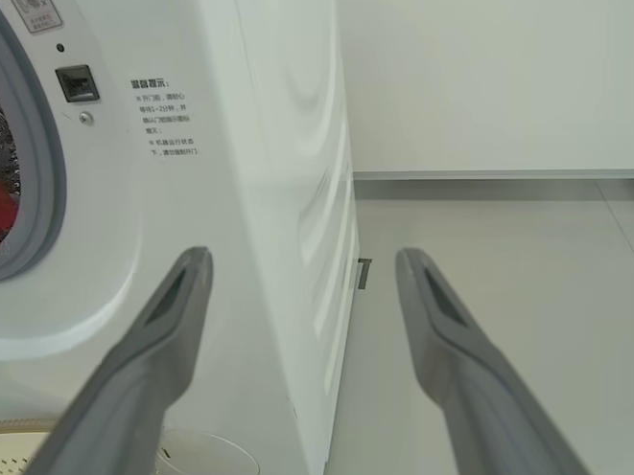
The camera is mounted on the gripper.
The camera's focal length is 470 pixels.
Input: Which of these is closer to the viewer: the spot at pixel (x=297, y=291) or the spot at pixel (x=138, y=268)?
Output: spot at pixel (x=138, y=268)
Input: At what distance from the camera does the spot at pixel (x=150, y=52) appear? I need it in cm. Just the number.
Output: 21.7
Input: which one closer to camera, the spot at pixel (x=163, y=330) or the spot at pixel (x=554, y=55)?
Output: spot at pixel (x=163, y=330)
